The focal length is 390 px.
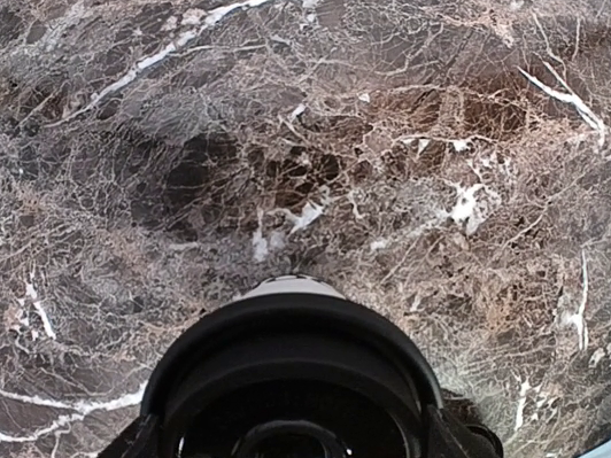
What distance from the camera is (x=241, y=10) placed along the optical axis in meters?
0.198

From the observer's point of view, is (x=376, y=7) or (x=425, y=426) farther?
(x=376, y=7)

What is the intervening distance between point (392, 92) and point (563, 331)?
190mm

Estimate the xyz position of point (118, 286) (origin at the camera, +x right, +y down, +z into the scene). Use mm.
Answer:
(-107, 33, 207)

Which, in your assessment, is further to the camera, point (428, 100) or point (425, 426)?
point (428, 100)

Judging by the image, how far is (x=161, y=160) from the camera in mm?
203

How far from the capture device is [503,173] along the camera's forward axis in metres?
0.210

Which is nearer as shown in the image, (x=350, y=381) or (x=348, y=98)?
(x=350, y=381)

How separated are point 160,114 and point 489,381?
25.5cm

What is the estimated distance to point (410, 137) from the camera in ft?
0.678

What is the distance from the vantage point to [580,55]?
20.7 centimetres

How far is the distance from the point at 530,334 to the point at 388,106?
166mm

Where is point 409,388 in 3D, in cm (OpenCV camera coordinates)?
(2.7, 4.0, 9.3)

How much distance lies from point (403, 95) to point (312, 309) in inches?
6.04

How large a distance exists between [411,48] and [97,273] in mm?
223

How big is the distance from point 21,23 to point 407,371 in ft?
0.969

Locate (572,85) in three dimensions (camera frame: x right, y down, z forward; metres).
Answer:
(0.178, -0.094, 0.208)

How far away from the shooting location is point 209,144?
0.667 ft

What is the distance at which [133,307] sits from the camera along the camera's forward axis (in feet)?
0.683

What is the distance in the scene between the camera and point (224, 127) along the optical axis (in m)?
0.203

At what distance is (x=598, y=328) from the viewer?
0.221 metres
